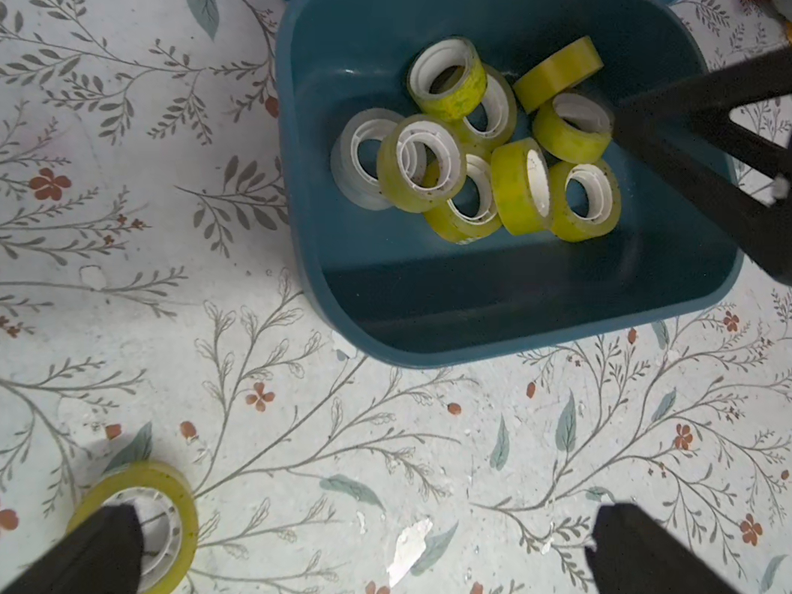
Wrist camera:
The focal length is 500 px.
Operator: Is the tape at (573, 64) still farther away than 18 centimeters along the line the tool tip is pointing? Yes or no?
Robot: Yes.
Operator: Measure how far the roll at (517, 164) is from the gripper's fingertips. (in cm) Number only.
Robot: 20.4
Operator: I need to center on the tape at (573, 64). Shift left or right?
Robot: right
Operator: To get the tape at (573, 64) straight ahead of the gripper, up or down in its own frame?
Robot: up
